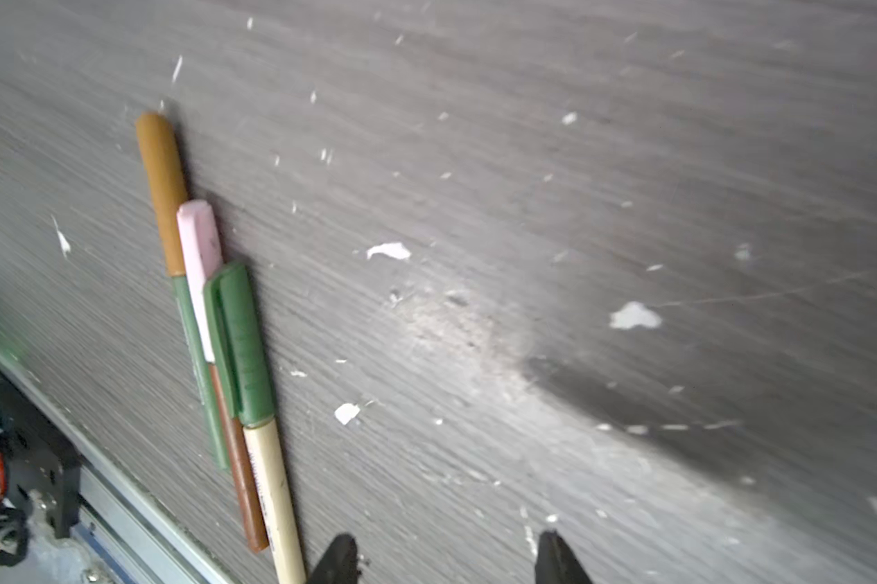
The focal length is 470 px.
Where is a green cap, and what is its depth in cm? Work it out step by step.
Location: (227, 294)
Edges: (222, 267), (254, 425)
Size in the image = sqrt((254 - 222)^2 + (425 - 267)^2) = 161 px
Physical size: about 5.8 cm
Depth = focal length * physical size / size in the image = 470 * 5.8 / 161 = 16.9 cm
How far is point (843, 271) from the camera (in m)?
0.10
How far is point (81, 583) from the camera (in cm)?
29.6
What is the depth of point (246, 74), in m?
0.16
